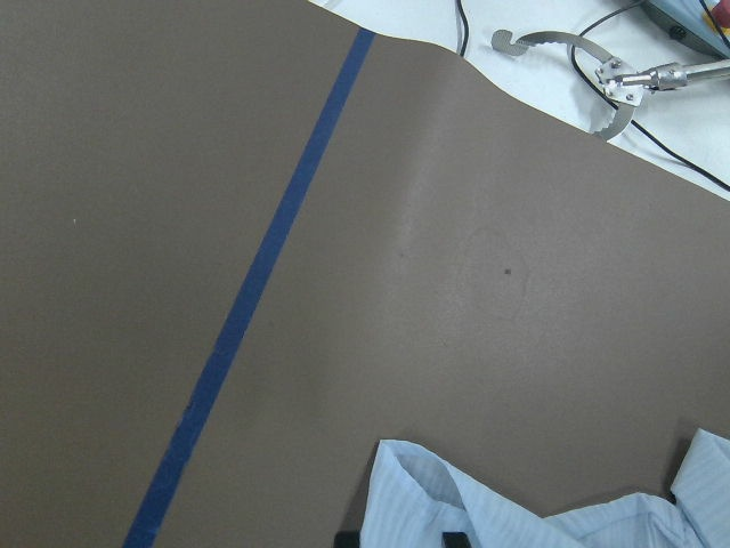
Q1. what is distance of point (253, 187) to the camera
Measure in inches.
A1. roughly 10.4 in

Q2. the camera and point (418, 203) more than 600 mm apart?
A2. no

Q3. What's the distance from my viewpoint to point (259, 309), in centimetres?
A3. roughly 24.5 cm

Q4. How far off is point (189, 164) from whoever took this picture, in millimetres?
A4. roughly 260 mm

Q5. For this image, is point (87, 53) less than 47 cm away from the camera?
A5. yes

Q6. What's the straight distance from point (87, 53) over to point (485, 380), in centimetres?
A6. roughly 25.8 cm

